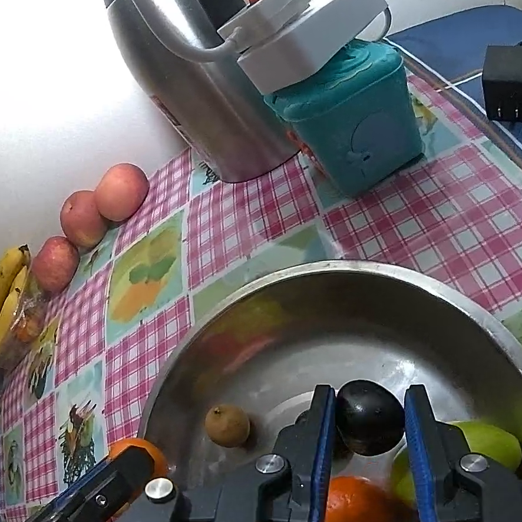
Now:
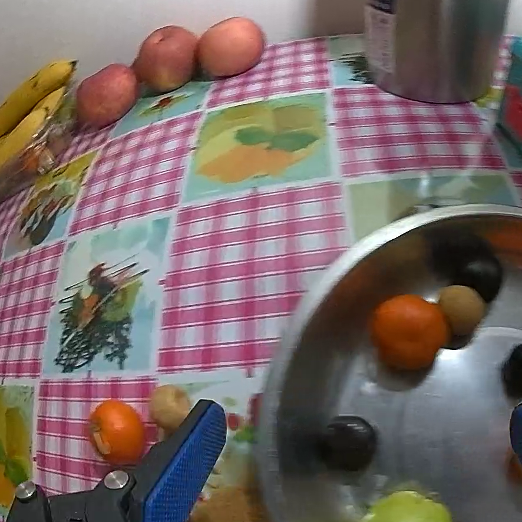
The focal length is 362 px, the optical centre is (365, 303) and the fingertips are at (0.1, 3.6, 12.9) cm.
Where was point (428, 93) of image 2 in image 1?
[256, 167]
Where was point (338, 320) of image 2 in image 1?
[190, 422]
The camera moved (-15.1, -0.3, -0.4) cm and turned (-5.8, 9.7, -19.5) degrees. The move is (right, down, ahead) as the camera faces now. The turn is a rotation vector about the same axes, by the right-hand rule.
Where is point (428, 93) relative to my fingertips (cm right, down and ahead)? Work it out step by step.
Match in image 1: (256, 167)
Lens distortion: too large to triangulate
Depth by eye ≈ 27.0 cm
Right of the camera ≈ 5.4 cm
Down from the camera ≈ -18.0 cm
Offset = (right, down, depth) − fingertips = (5.4, -18.0, 27.0) − (0.1, 3.6, 12.9) = (5.3, -21.6, 14.1) cm
Between the fingers? no
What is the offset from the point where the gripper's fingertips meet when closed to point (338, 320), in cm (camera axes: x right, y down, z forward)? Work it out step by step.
Match in image 1: (190, 422)
Lens distortion: too large to triangulate
Depth by eye ≈ 17.9 cm
Right of the camera = (x − centre x) × depth / focal length = (338 − 365) × 17.9 / 362 = -1.3 cm
Down from the camera = (y − centre y) × depth / focal length = (320 − 303) × 17.9 / 362 = 0.8 cm
Offset = (right, down, depth) − fingertips = (-1.3, 0.8, 17.9) − (0.1, 3.6, 12.9) = (-1.4, -2.8, 5.0) cm
Between the fingers? no
